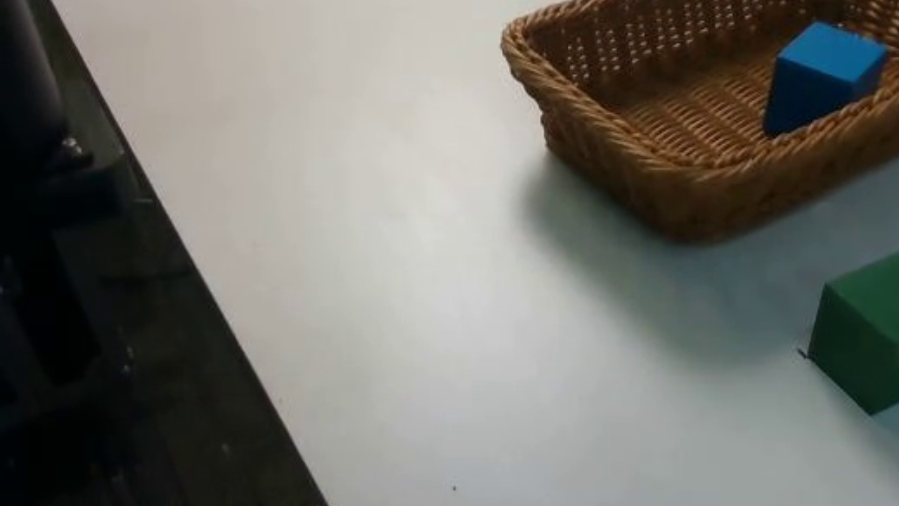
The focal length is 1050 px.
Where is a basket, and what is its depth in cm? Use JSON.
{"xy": [600, 137], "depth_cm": 57.2}
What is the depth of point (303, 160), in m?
0.655
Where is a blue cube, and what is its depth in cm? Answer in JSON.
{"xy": [825, 78], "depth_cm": 61.1}
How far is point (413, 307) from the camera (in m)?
0.569
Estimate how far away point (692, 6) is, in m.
0.702
